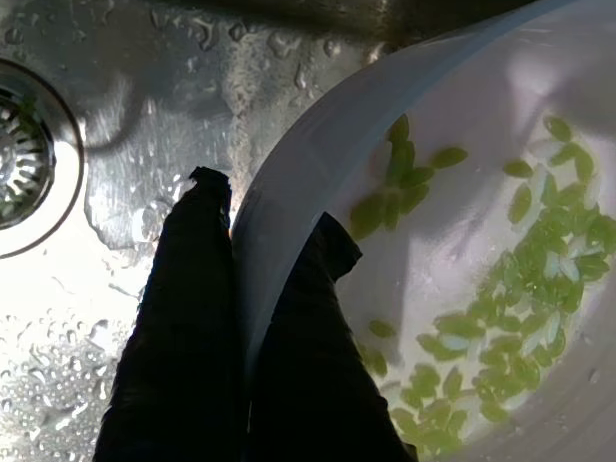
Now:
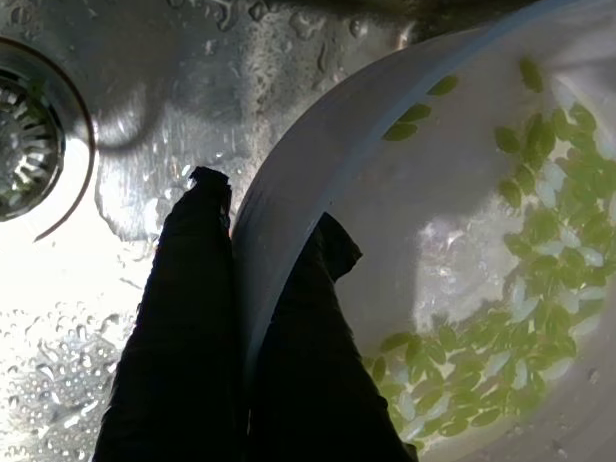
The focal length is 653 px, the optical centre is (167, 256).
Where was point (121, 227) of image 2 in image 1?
[109, 236]
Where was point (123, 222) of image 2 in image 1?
[111, 231]
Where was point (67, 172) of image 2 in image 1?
[57, 184]
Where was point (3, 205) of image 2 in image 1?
out of view
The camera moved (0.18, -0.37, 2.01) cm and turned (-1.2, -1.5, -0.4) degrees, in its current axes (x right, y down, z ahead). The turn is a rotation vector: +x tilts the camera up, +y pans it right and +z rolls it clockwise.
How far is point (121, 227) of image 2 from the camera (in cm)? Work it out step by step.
Match in image 1: (109, 236)
Lens distortion: small
Without the rotation = (109, 236) rotated by (1.2, 1.5, 0.4) degrees = (126, 222)
Parallax in x = 126 − 121 = 5 px, too small to triangulate
Depth ≈ 37.9 cm
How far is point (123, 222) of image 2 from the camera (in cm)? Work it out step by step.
Match in image 1: (111, 231)
Lens distortion: small
Without the rotation = (111, 231) rotated by (1.2, 1.5, 0.4) degrees = (128, 217)
Parallax in x = 128 − 123 = 5 px, too small to triangulate
Depth ≈ 37.8 cm
